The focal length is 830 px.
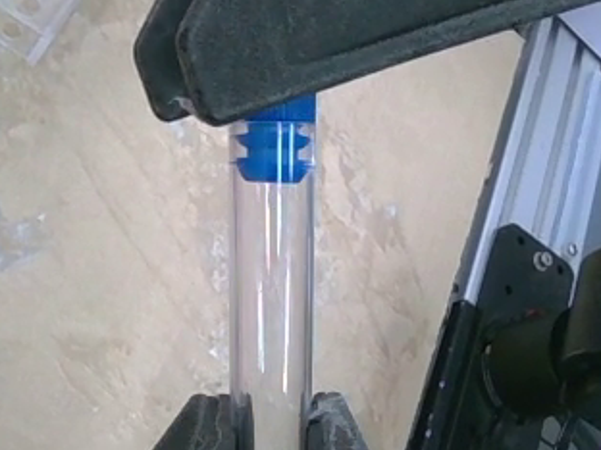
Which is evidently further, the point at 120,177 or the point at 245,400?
the point at 120,177

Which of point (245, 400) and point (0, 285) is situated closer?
point (245, 400)

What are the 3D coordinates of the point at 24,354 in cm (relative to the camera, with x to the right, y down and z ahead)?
(-12.5, 5.9, 37.6)

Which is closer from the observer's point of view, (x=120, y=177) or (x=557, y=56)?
(x=120, y=177)

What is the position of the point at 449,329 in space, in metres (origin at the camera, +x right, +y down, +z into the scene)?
(0.093, 0.066, 0.512)

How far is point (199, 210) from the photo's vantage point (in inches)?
17.59

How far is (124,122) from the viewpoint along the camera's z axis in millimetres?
437

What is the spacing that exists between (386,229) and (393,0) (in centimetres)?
40.4

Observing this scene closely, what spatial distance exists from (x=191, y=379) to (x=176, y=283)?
0.050 meters

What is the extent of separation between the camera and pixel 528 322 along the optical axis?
19.21 inches

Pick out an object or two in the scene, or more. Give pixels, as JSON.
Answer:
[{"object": "clear blue-capped tube", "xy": [270, 295]}]

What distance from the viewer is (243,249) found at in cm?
11.9

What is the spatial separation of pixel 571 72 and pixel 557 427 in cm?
28.7

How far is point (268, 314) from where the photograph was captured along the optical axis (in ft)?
0.389

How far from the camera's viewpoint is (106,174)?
0.424 m

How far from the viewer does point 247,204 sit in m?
0.118

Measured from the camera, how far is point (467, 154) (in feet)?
1.883

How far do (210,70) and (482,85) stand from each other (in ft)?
1.709
